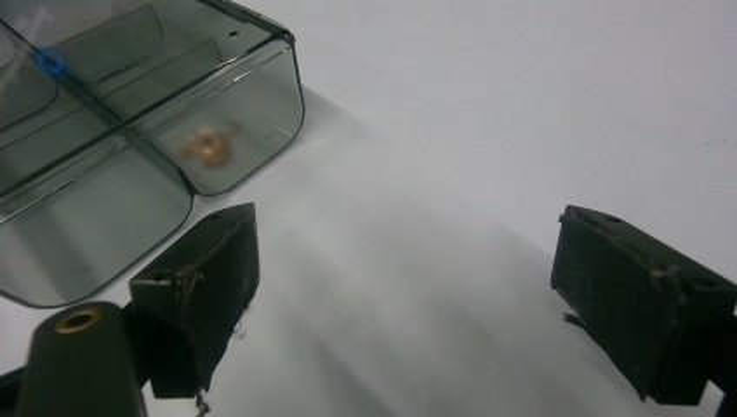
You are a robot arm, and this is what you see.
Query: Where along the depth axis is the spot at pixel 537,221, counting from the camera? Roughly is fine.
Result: In camera coordinates, the spot at pixel 537,221 has a depth of 15 centimetres.
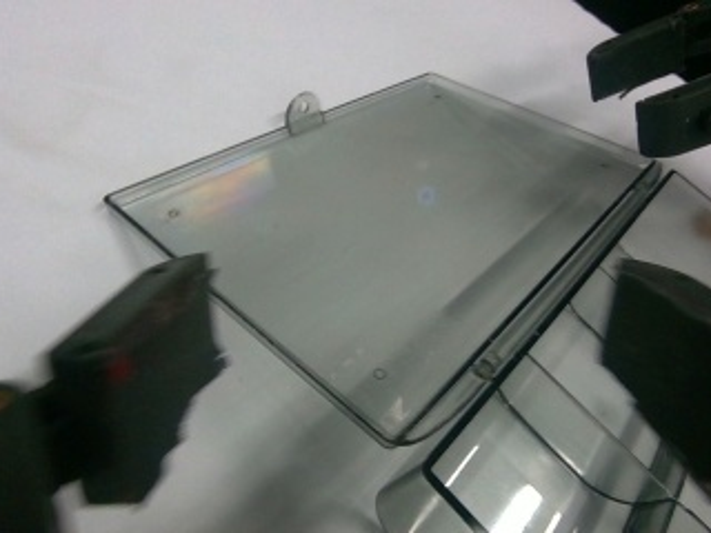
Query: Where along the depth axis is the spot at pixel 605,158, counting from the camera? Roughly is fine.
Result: In camera coordinates, the spot at pixel 605,158 has a depth of 28 centimetres.
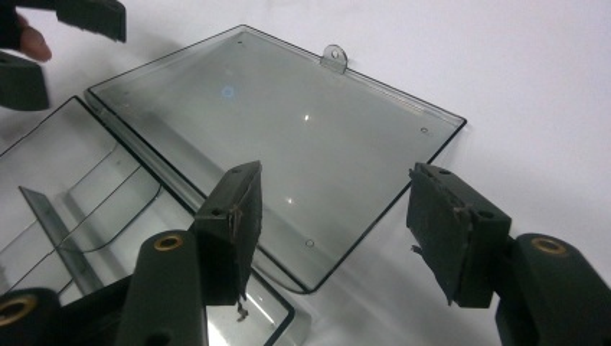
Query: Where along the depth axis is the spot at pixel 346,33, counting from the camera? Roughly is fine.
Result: In camera coordinates, the spot at pixel 346,33 has a depth of 22 centimetres.
